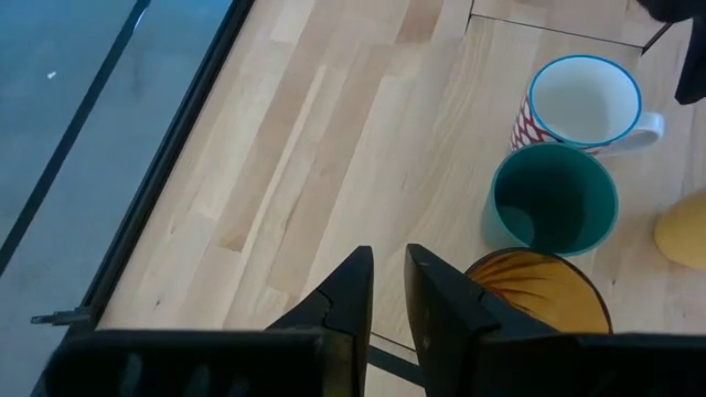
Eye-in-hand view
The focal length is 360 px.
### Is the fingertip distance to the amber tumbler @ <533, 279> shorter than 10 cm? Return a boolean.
false

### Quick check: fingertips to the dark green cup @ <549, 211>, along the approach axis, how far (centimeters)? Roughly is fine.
22 cm

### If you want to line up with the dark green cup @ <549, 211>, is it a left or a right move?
right

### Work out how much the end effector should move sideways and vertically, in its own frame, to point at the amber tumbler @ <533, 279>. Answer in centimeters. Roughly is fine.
right: 11 cm / down: 8 cm

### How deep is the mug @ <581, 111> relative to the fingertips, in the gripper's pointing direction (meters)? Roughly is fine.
0.22 m

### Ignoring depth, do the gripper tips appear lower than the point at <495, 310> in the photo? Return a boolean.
false

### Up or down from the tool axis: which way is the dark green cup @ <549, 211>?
down

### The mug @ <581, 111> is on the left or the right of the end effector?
right

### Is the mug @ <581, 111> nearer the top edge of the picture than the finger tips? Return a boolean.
true

